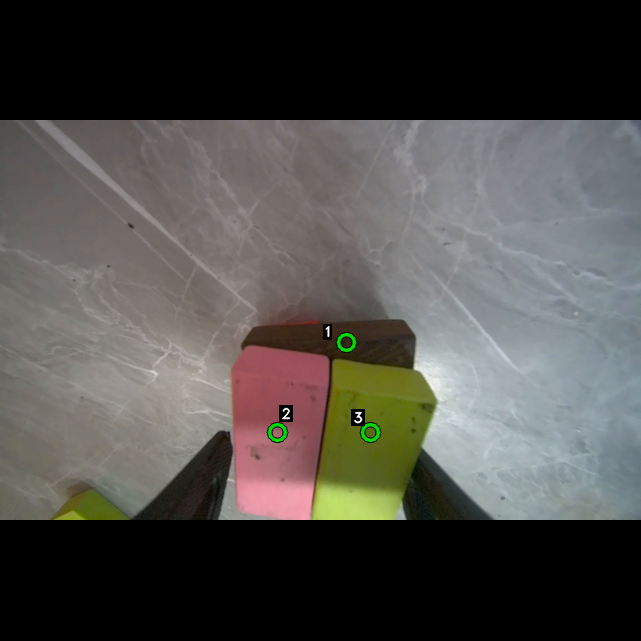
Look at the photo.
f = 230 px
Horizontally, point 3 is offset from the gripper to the right.
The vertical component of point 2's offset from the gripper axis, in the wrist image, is 0.026 metres up.
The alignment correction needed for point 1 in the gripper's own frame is 0.012 metres to the right and 0.047 metres up.
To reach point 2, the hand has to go left.
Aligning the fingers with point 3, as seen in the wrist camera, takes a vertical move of 0.029 metres up.
